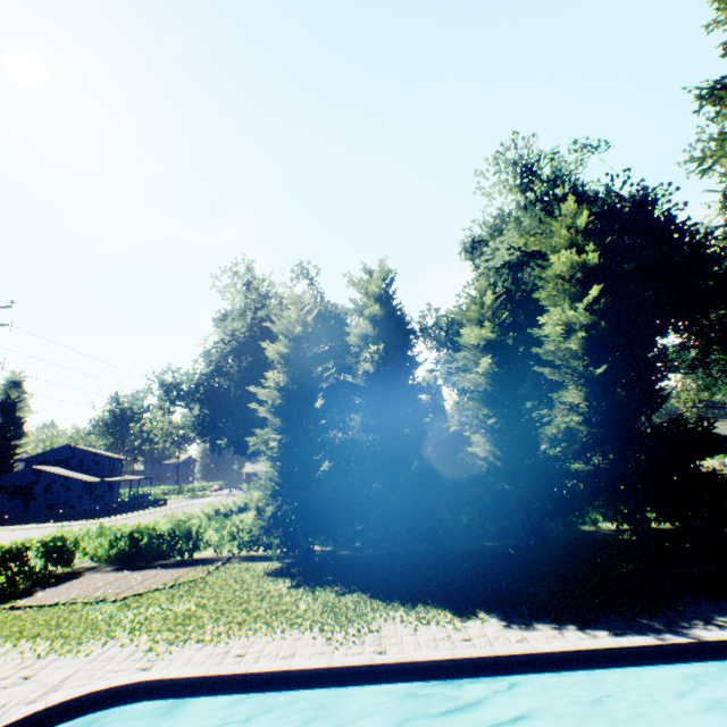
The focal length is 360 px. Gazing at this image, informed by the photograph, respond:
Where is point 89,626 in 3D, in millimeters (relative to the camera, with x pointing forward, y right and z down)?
(10227, -7718, 7398)

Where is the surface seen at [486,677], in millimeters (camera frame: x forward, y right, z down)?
(7215, 2446, 6234)

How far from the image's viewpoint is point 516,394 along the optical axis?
17.3 m

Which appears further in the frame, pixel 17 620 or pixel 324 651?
pixel 17 620

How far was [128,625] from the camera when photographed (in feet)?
33.3

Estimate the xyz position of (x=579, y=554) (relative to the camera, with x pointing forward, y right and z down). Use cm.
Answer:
(1380, 822, 727)

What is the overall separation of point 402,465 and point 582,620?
8.08 meters

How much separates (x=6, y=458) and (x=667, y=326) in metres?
97.9

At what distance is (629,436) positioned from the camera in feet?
52.4

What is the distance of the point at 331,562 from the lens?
15164mm

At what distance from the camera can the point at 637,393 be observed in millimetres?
15172

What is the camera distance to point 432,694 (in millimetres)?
7156

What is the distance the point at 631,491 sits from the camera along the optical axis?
53.2 feet

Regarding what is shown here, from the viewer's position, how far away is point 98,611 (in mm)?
11406

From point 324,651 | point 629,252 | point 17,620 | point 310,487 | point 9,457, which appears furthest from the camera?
point 9,457

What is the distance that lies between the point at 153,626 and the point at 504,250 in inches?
1032

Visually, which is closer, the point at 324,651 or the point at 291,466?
the point at 324,651

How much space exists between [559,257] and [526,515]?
12.4m

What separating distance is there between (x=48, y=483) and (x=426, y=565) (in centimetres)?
5449

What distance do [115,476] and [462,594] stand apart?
2415 inches

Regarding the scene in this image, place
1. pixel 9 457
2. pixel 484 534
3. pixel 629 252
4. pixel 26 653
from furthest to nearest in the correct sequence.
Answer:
1. pixel 9 457
2. pixel 629 252
3. pixel 484 534
4. pixel 26 653

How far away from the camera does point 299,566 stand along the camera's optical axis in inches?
579

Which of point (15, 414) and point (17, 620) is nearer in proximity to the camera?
point (17, 620)
